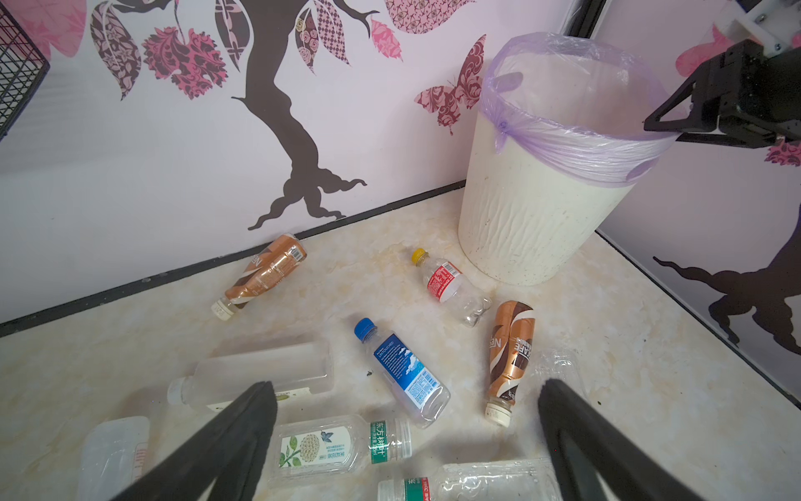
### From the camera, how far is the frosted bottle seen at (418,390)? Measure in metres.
0.363

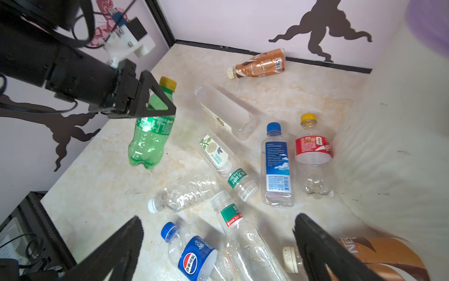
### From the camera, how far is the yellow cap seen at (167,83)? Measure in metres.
0.285

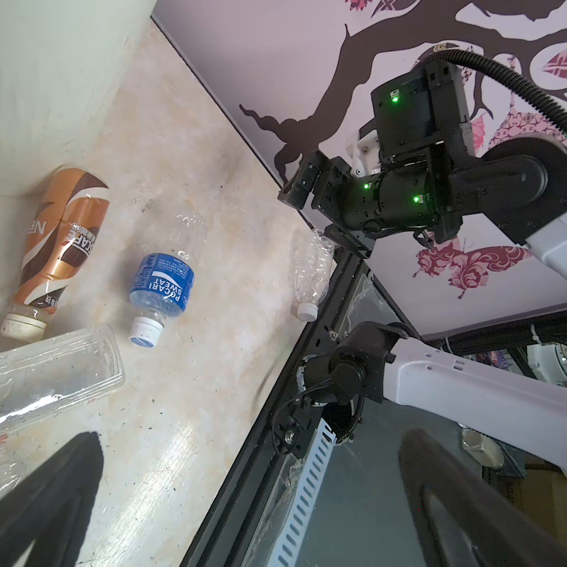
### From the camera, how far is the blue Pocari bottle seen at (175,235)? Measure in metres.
0.439

